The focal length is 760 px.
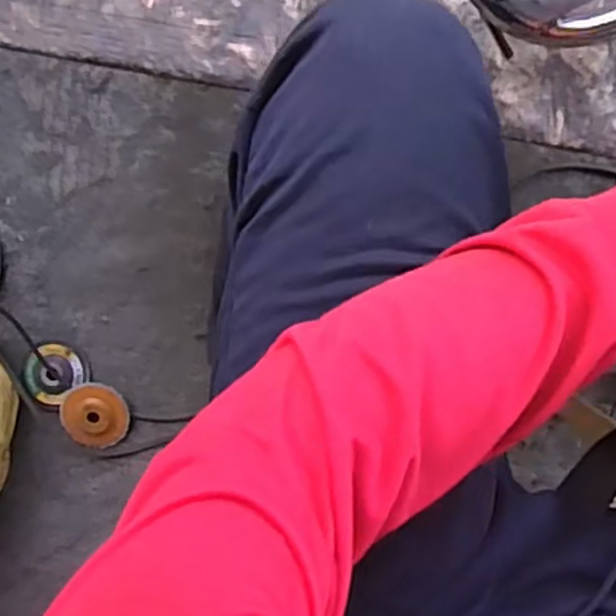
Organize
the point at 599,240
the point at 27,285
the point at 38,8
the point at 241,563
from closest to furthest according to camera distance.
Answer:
the point at 241,563
the point at 599,240
the point at 38,8
the point at 27,285

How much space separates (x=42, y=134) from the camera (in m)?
0.919

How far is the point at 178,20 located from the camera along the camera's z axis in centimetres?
50.2

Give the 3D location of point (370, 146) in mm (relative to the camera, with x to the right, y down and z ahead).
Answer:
(28, -73, 357)

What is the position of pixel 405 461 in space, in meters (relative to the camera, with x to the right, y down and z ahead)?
(0.039, 0.062, 0.305)

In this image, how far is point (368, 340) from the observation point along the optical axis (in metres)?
0.308

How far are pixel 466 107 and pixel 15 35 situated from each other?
0.306 meters

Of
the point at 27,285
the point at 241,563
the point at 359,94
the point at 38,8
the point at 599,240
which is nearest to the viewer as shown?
the point at 241,563

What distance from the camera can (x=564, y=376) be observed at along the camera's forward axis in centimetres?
32.0

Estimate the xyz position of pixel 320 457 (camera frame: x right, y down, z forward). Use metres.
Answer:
(0.005, 0.058, 0.293)

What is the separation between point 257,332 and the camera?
14.97 inches

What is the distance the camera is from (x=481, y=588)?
15.35 inches

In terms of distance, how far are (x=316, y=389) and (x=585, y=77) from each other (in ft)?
1.053

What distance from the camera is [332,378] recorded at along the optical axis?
0.301m

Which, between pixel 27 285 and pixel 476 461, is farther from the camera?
pixel 27 285

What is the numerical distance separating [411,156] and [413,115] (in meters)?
0.018

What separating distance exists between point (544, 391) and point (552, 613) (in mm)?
147

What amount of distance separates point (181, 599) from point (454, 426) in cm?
13.6

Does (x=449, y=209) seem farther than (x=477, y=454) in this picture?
Yes

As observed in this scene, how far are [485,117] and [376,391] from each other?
0.160 meters

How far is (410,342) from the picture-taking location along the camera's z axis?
1.002 ft

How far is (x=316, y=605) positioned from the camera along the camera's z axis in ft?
0.870
